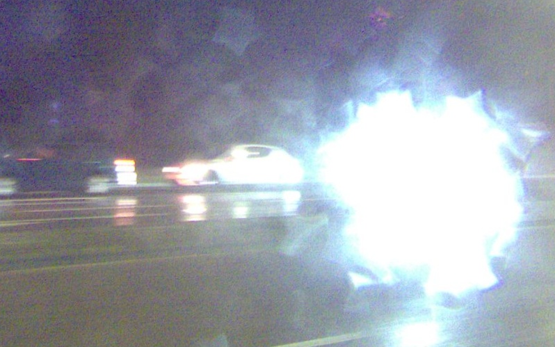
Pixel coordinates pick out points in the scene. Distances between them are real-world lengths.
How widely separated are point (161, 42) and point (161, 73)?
1459 millimetres

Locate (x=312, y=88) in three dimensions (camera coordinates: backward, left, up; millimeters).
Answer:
(-47529, -2308, 5608)

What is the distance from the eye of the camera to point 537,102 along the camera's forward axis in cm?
5243

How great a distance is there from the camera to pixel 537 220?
43.2 ft

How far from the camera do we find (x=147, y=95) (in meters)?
35.7

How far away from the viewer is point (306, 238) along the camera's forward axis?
970 centimetres

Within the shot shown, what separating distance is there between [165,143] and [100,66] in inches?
1102

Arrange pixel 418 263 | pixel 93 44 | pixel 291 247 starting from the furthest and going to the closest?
pixel 93 44 → pixel 291 247 → pixel 418 263

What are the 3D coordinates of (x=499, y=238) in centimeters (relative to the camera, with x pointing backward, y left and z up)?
(-1058, -316, -89)

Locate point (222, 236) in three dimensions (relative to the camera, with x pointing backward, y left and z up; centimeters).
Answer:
(-903, 74, -79)

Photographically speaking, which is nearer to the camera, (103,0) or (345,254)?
(345,254)

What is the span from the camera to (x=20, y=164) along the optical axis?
16.7 meters

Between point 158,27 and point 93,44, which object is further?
point 93,44

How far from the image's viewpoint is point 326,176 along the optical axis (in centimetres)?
3131

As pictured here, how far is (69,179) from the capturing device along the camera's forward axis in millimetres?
17514

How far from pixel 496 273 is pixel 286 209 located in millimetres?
4368

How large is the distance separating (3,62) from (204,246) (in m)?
28.0

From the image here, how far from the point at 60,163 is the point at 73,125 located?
49.3 ft

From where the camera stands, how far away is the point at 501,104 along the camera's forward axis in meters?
53.6

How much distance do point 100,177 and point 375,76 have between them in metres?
31.2

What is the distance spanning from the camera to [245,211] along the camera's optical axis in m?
11.1

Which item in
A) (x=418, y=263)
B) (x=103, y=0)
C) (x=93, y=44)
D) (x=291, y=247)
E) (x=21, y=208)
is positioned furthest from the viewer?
(x=93, y=44)
